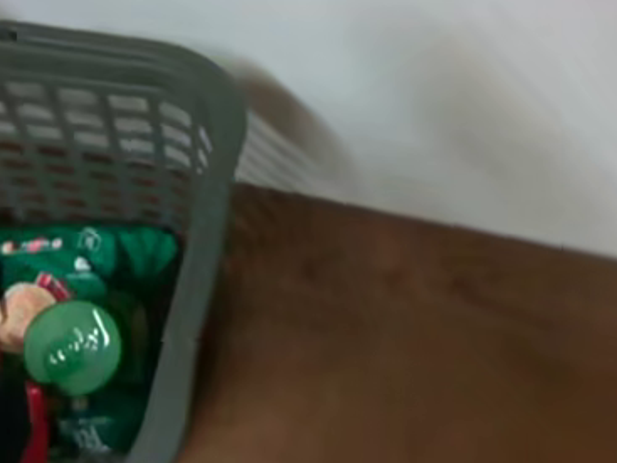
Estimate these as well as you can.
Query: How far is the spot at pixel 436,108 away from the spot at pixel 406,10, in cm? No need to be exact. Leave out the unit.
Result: 11
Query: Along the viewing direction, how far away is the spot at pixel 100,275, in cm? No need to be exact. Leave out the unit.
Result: 47
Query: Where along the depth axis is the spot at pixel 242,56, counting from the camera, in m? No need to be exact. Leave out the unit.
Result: 0.49
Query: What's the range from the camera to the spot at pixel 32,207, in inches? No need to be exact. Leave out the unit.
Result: 20
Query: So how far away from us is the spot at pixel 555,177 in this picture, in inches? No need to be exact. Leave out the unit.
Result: 21
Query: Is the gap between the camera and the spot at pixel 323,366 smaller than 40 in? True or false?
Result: true
